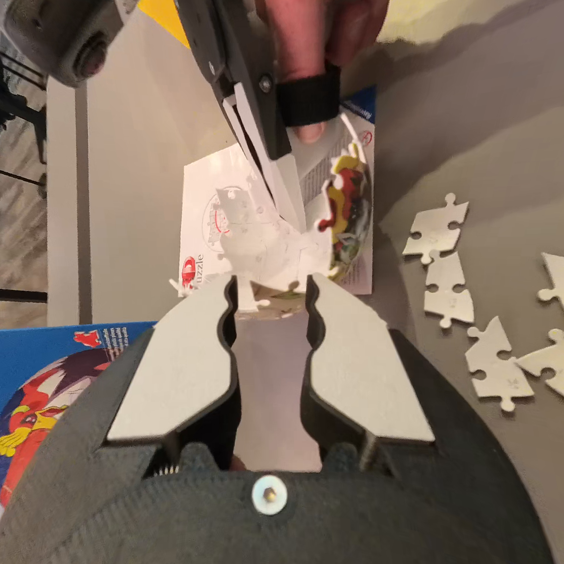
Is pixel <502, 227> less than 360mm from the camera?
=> yep
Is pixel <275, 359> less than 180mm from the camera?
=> nope
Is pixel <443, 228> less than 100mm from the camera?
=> nope
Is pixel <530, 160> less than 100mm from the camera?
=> nope
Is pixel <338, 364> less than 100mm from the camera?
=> yep
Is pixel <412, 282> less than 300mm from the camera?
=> yep
